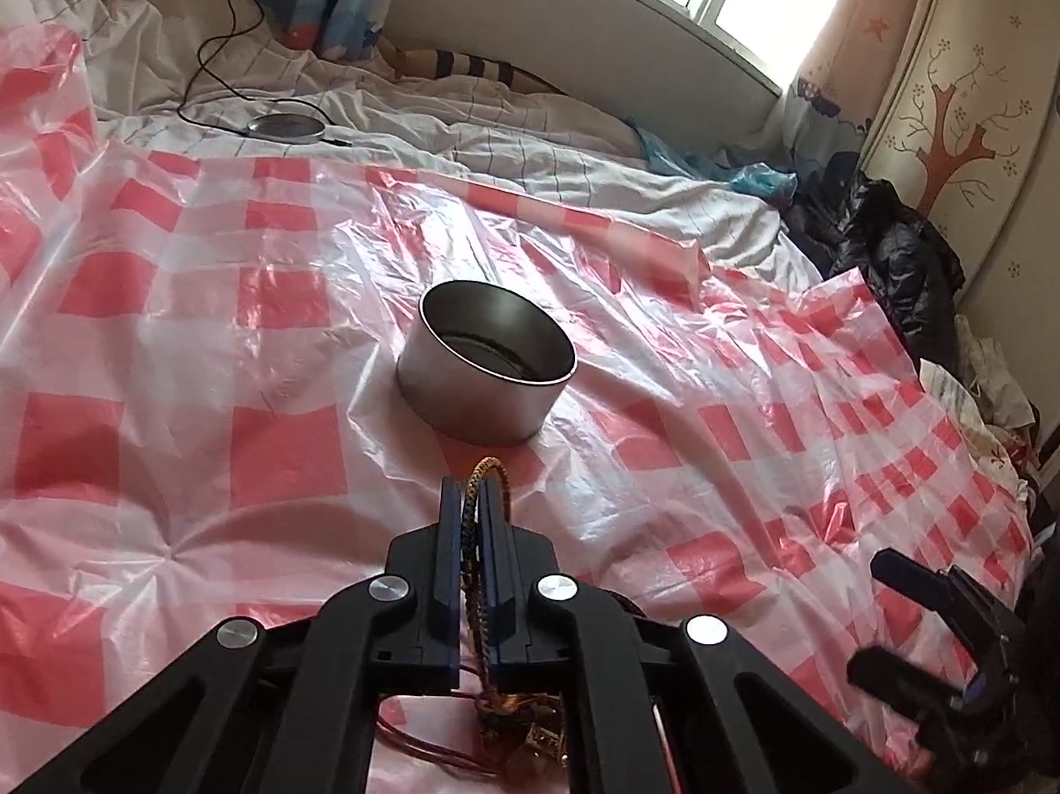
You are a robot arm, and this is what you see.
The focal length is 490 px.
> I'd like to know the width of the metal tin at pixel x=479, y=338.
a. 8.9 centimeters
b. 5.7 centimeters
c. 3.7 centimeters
a
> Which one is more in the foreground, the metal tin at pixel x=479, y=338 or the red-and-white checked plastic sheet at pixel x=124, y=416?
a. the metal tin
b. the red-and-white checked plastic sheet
b
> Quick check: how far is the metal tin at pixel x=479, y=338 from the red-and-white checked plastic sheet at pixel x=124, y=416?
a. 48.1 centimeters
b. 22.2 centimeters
b
